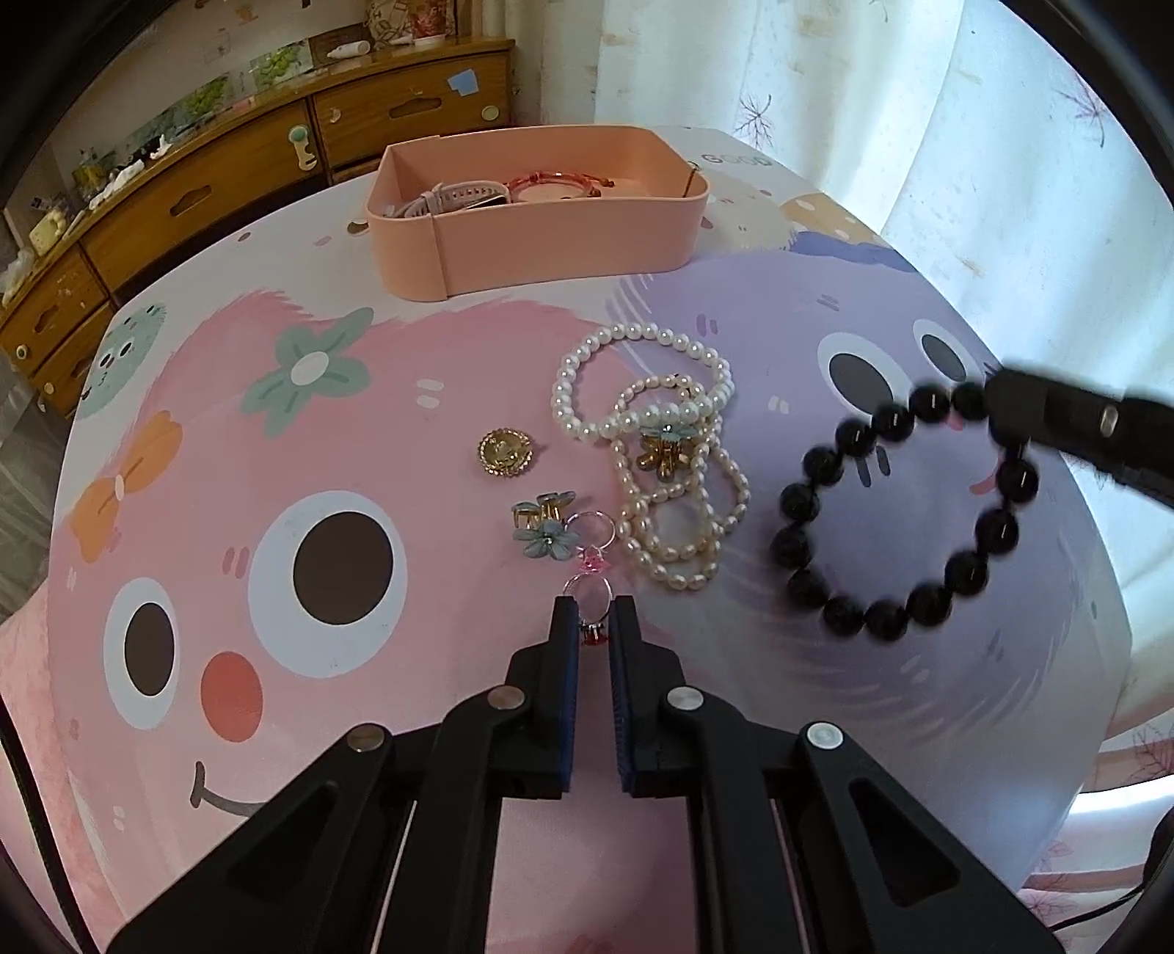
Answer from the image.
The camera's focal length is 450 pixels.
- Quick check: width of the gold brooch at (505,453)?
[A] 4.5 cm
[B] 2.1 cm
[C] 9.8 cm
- B
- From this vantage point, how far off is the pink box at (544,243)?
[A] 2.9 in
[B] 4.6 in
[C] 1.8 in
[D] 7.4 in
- D
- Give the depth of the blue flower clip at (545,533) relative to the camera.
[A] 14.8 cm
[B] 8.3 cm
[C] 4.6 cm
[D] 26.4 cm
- A
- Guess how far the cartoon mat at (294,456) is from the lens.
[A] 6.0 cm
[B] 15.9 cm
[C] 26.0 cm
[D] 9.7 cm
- B
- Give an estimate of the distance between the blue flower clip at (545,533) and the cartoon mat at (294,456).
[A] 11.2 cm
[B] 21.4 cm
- A
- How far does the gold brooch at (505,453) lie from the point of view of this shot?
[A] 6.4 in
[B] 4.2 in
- A
